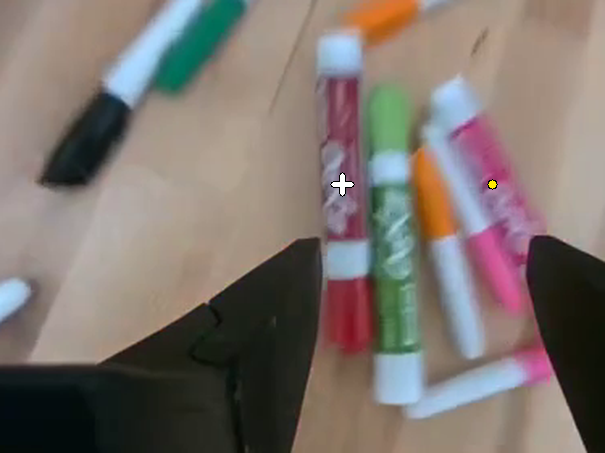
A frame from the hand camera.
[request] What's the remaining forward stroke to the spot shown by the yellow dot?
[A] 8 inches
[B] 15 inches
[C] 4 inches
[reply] [C] 4 inches
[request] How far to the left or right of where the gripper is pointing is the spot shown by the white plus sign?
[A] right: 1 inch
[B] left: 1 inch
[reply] [B] left: 1 inch
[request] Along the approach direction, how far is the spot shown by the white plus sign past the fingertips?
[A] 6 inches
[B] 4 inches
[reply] [B] 4 inches
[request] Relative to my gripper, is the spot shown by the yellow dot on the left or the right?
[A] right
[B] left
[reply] [A] right
